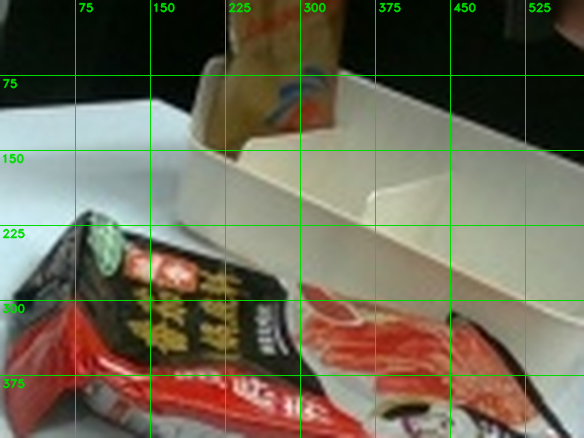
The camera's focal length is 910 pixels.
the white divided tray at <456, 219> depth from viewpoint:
57 cm
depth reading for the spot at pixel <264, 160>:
52 cm
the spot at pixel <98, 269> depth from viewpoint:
37 cm
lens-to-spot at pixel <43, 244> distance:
43 cm
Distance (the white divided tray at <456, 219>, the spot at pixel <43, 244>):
26 cm
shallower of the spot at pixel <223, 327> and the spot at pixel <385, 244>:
the spot at pixel <223, 327>
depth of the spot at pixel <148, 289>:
39 cm
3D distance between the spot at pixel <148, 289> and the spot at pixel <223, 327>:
4 cm
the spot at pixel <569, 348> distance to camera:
43 cm
